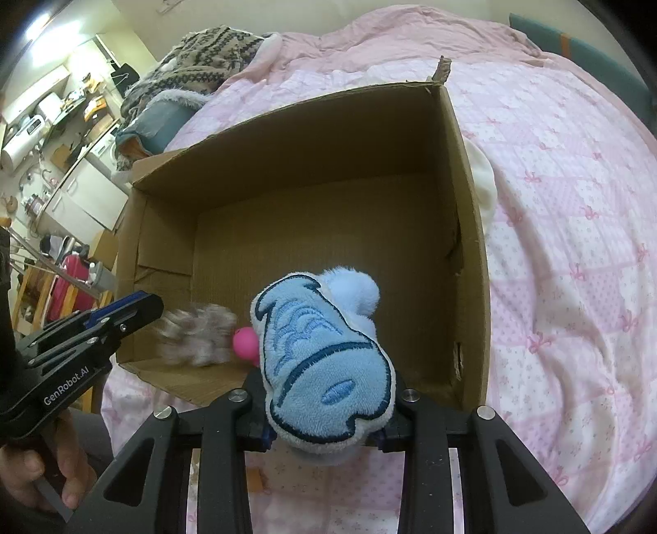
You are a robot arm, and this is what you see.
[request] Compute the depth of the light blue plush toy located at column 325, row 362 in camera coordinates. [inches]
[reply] 2.7
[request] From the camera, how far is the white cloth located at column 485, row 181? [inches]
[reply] 7.9
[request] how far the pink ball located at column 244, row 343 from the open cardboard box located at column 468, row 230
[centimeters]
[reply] 17.6
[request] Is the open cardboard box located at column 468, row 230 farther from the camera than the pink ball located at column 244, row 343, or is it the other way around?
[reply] pink ball
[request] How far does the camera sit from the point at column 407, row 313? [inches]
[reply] 7.5
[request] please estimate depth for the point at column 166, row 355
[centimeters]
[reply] 21.0
